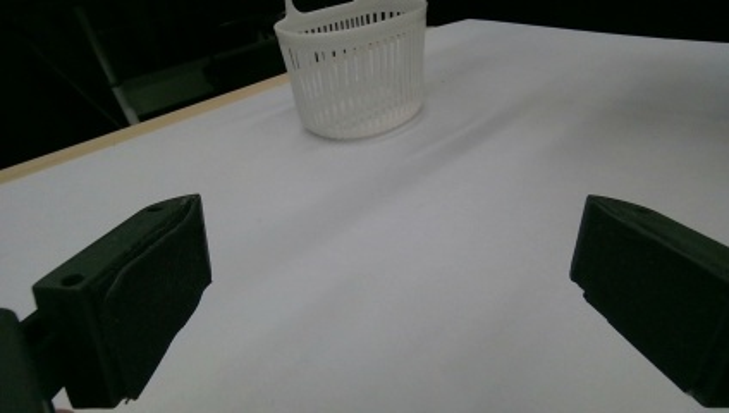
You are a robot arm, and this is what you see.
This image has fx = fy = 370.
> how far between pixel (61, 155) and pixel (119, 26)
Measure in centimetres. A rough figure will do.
133cm.
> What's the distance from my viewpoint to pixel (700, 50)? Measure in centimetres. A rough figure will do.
44cm.
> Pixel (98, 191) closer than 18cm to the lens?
No.
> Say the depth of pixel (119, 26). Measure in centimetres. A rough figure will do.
139cm.
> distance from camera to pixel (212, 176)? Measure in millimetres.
316mm.
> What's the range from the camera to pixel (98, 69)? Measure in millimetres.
1428mm.
